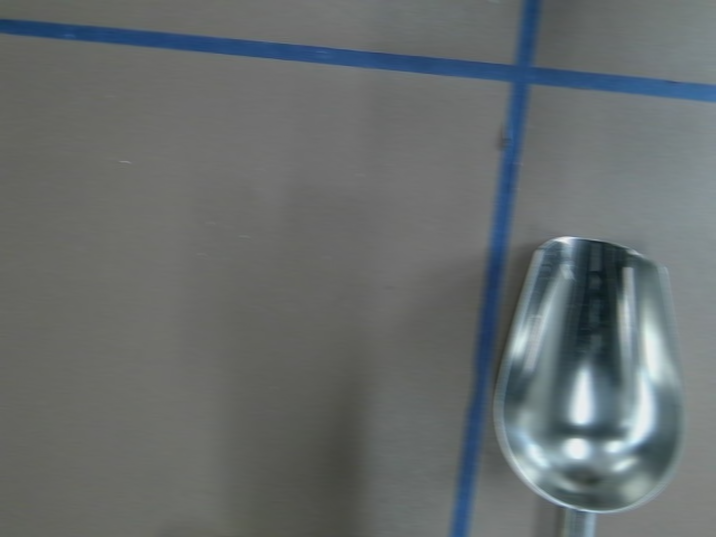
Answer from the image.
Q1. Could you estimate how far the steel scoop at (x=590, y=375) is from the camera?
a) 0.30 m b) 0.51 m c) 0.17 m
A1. a)

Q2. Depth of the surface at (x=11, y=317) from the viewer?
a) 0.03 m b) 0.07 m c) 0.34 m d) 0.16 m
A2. c)

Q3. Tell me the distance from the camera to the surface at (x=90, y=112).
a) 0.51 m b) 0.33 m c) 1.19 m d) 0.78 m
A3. b)

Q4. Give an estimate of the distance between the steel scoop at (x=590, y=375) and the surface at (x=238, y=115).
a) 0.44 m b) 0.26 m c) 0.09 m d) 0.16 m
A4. b)

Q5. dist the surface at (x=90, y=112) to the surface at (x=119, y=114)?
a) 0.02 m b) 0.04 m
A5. a)

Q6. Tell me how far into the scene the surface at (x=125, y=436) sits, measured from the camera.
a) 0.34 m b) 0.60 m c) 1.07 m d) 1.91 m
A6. a)

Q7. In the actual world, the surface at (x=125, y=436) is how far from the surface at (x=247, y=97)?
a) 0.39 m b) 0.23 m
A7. b)

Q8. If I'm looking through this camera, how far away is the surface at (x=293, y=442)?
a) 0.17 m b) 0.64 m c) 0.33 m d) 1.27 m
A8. c)

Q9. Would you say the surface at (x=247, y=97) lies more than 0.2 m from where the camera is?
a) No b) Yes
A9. b)

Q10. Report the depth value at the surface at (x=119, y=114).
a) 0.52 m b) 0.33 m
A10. b)

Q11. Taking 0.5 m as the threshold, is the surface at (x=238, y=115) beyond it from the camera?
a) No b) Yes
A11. a)

